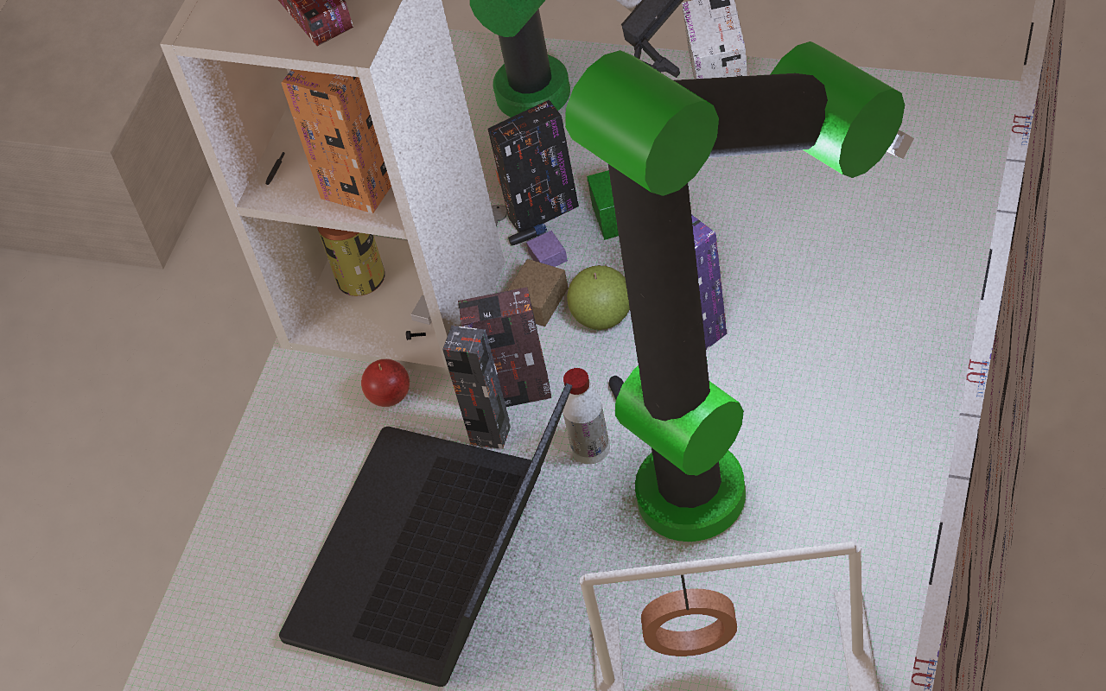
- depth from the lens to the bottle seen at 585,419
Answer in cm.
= 236
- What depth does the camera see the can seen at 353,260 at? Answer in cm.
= 257
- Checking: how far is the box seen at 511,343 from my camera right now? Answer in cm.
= 241
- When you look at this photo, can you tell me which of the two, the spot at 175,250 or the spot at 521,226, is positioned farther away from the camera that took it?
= spot at 175,250
